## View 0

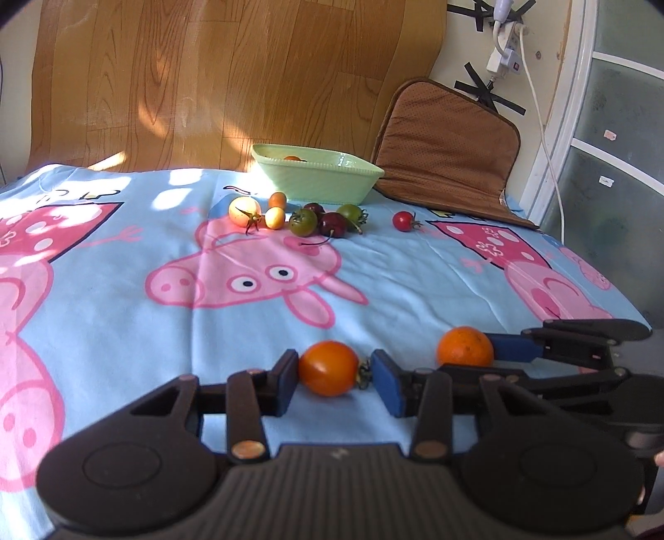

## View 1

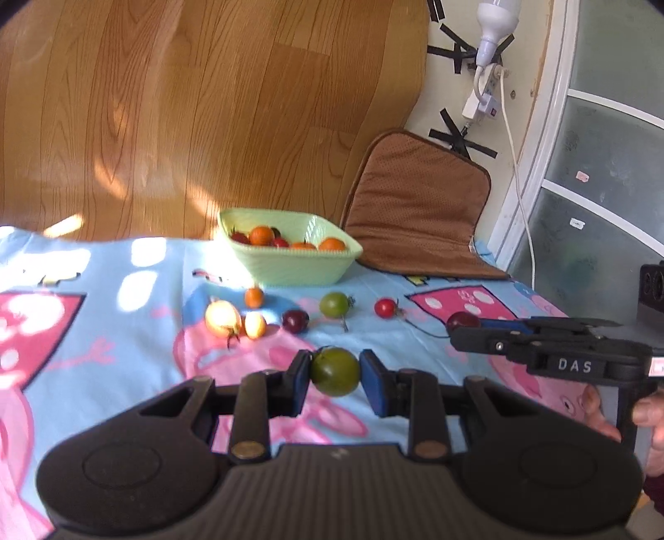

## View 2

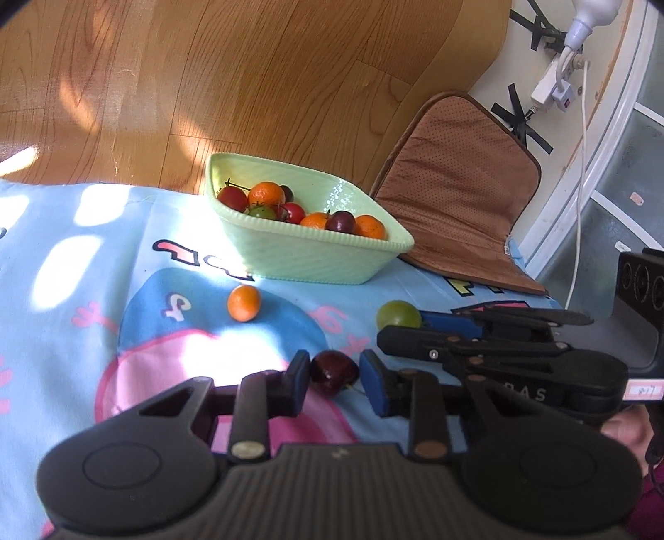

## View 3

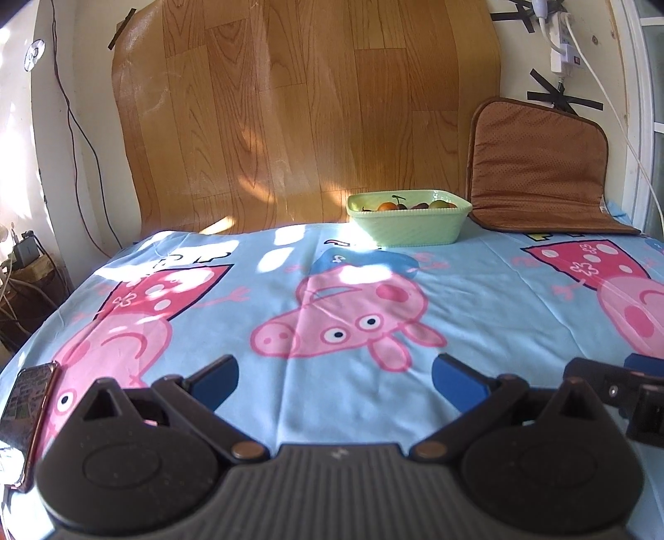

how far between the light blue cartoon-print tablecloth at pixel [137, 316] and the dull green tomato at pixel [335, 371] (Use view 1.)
0.216 m

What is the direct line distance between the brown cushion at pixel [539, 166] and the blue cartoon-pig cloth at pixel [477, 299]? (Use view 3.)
0.432 m

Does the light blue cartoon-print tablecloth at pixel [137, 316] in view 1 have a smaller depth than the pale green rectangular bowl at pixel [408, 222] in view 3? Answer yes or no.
yes

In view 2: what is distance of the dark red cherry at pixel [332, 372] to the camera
0.146 m

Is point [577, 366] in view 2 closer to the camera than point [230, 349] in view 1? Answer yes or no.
yes

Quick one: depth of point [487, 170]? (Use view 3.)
0.515 m

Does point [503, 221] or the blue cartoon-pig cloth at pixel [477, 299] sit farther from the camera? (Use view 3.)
point [503, 221]

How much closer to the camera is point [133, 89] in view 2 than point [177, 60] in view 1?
0.078 m

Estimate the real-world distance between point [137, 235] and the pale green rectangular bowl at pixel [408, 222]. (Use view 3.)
0.600 m

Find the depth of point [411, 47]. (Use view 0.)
0.423 m

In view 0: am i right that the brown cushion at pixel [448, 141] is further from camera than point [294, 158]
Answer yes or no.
yes

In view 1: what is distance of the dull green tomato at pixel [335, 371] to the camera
0.147 m

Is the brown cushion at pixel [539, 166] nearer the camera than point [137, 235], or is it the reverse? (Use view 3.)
the brown cushion at pixel [539, 166]

